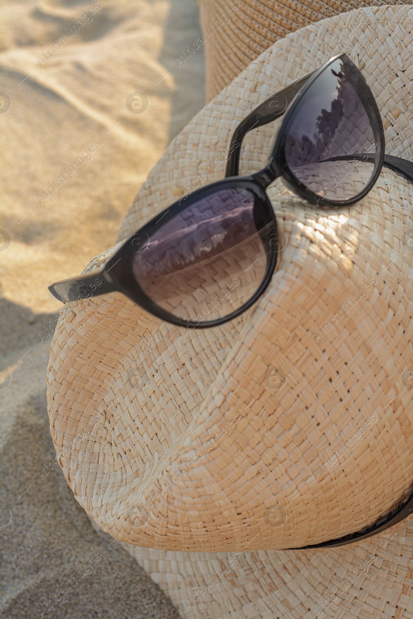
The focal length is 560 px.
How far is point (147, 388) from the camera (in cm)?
23.3
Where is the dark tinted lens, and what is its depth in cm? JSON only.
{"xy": [207, 256], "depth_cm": 18.6}
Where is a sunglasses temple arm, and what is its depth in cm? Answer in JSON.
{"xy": [260, 120], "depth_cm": 25.1}
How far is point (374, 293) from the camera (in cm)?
18.9
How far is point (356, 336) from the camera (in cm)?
18.8
